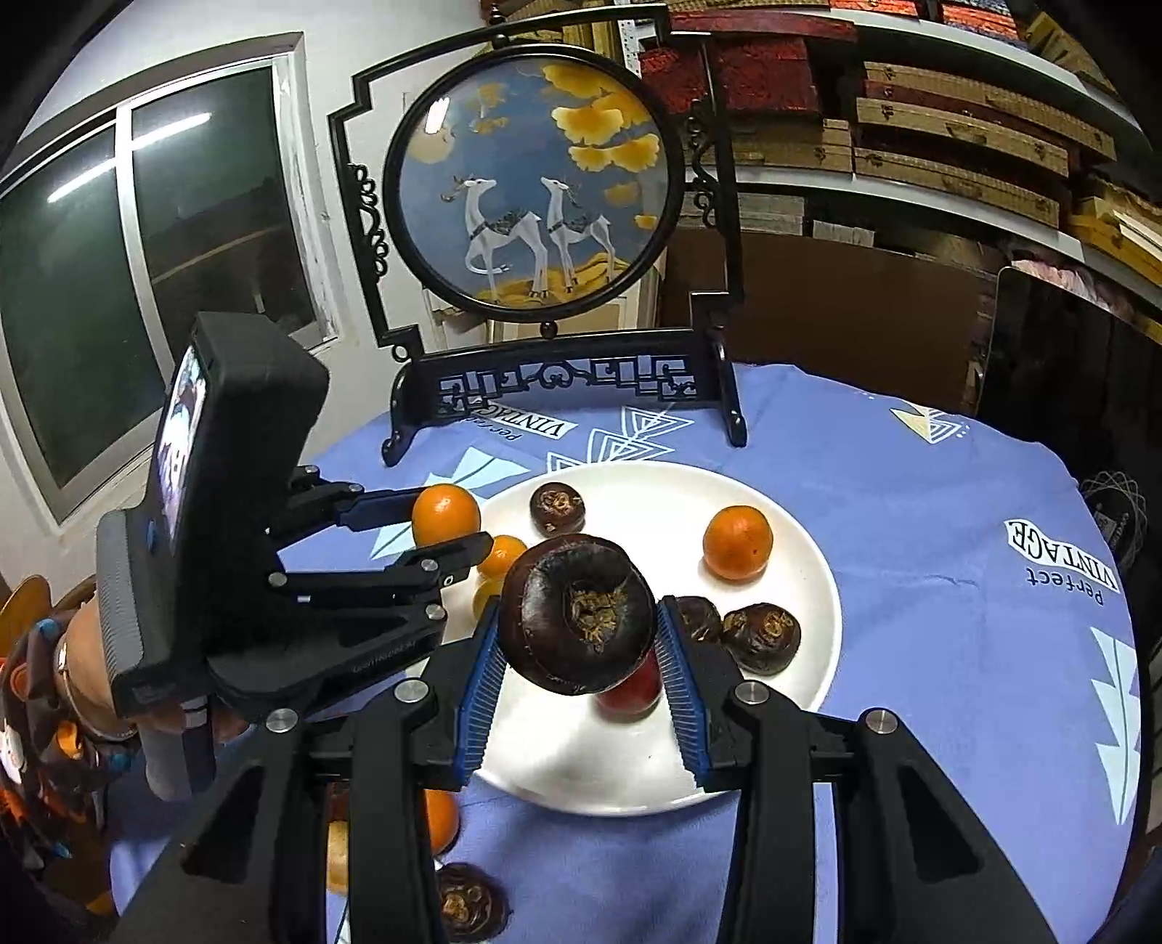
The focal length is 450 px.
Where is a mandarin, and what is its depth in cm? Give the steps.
Location: (736, 542)
Edge pixels: (738, 505), (738, 580)
Span in pixels = 580 - 505 = 75 px
Real span ≈ 4.6 cm
Distance = focal length * real span / span in pixels = 450 * 4.6 / 75 = 27.6 cm
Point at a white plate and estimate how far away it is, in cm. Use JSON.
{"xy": [554, 751], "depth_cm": 19.8}
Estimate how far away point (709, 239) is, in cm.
98.1
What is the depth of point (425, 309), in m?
1.345
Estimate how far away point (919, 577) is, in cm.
24.5
